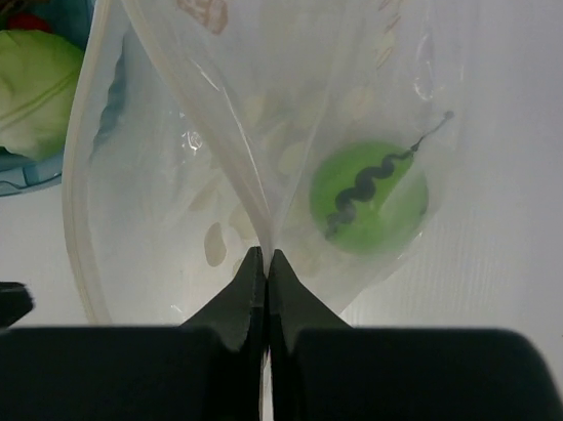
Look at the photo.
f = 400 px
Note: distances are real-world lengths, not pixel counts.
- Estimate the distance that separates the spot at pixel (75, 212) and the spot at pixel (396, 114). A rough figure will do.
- 30cm
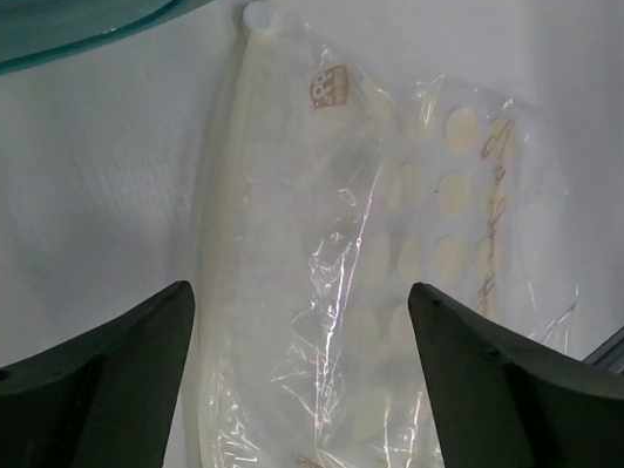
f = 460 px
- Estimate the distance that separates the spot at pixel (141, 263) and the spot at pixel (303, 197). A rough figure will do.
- 8cm
